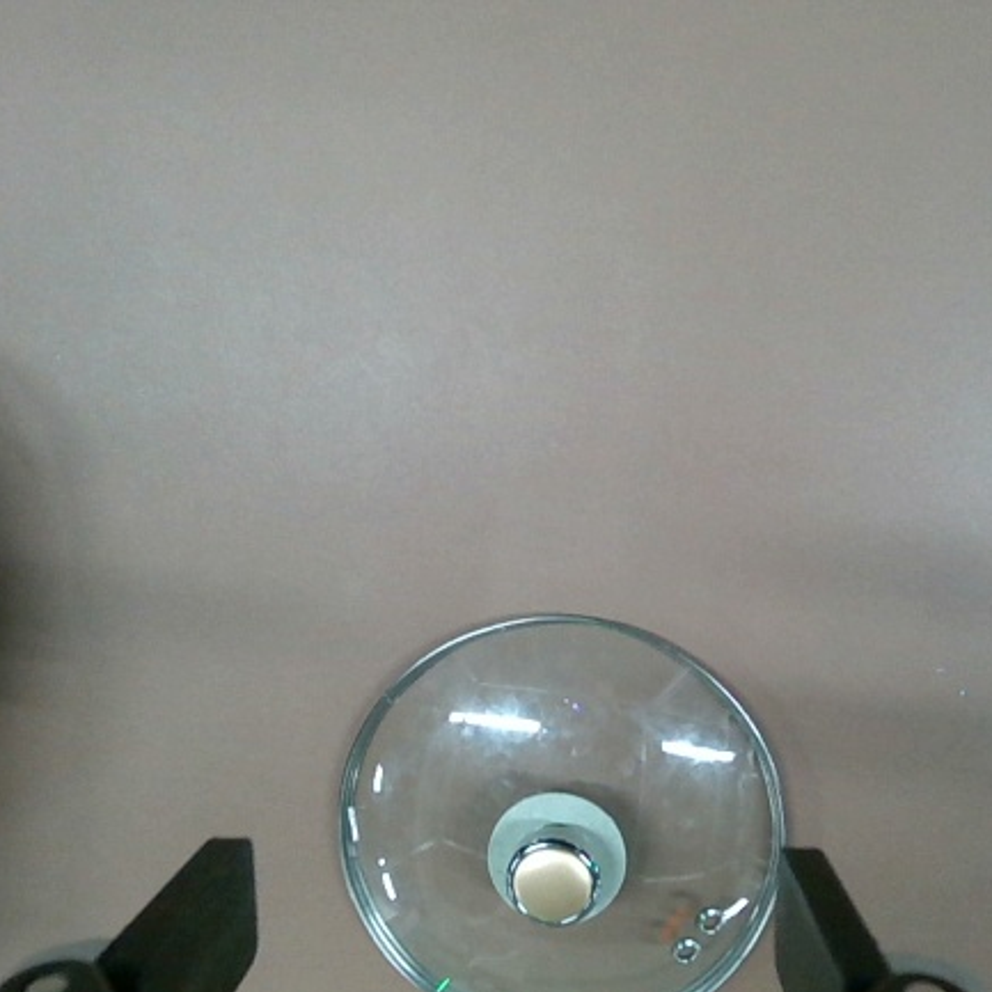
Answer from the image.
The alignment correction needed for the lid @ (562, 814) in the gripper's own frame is 0.4 cm to the right and 9.0 cm down.
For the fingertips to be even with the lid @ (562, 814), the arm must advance 27.5 cm.
